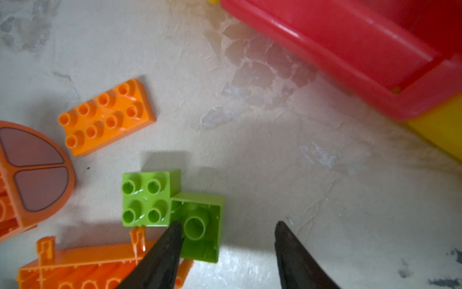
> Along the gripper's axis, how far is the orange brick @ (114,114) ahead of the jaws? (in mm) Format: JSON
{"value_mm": 52}
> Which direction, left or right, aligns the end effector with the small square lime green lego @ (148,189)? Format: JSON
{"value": "left"}
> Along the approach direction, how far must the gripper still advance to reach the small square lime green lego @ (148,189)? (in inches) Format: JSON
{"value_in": 0.7}
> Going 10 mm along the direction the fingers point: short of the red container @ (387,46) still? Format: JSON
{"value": true}
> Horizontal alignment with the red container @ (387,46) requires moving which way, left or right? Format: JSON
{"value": "right"}
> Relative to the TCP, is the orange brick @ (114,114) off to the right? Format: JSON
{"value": false}
